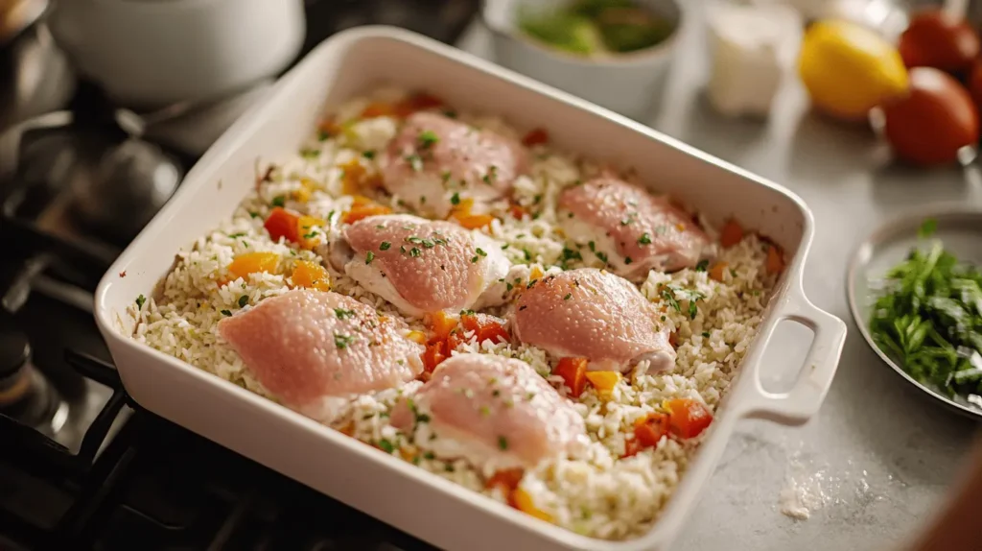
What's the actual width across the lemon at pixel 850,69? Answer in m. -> 0.066
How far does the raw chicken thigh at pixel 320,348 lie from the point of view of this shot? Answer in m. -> 0.748
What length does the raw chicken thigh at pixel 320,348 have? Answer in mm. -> 106
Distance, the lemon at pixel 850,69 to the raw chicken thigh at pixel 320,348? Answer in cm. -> 46.4
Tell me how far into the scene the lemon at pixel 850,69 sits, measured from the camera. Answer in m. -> 1.001
